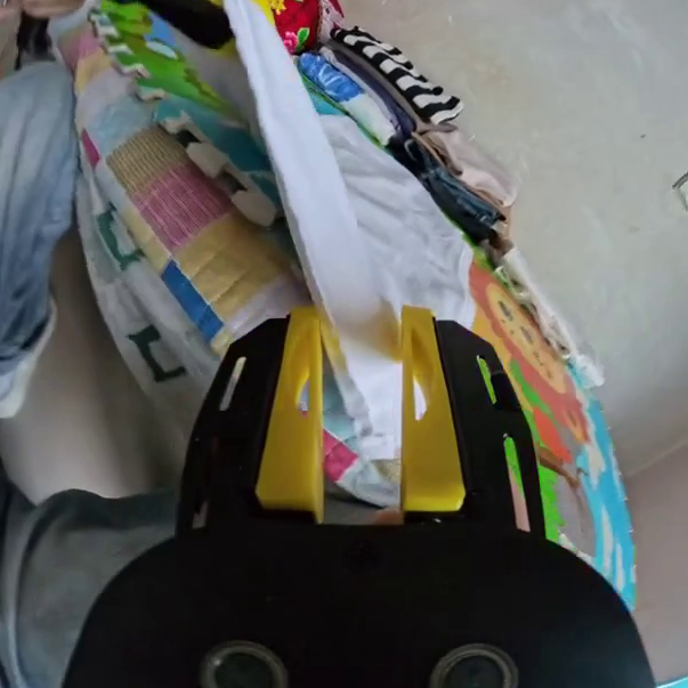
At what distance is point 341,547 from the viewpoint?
5.0 centimetres

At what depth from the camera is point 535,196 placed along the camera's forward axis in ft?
3.96

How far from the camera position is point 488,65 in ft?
3.26

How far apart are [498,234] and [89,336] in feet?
4.58

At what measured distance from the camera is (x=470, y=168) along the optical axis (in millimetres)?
900

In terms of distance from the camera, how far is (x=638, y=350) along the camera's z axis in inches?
50.66

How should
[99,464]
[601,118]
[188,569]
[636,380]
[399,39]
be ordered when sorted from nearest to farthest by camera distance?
[188,569], [99,464], [601,118], [399,39], [636,380]

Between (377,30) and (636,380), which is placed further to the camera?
(636,380)

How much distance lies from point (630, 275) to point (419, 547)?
1.79m

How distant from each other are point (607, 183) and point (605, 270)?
423 millimetres

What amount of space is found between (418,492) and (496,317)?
0.71m

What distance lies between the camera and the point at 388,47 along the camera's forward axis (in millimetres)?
995

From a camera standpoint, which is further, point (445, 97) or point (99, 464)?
point (445, 97)

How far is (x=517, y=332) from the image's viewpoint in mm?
732

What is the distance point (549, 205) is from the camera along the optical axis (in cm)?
119.8

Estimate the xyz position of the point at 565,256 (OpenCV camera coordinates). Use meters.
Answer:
(1.059, -0.401, 1.269)

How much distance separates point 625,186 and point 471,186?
2.831ft

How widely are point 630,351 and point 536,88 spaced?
1.43 meters

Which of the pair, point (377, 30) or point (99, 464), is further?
point (377, 30)

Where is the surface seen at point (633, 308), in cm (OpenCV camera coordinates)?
(146.1, -14.2, 120.2)

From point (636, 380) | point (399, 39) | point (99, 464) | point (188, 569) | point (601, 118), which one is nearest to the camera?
point (188, 569)

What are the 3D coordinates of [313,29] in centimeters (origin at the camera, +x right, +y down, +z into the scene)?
(-15.4, -132.5, 94.6)

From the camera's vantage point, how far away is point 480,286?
0.74 m
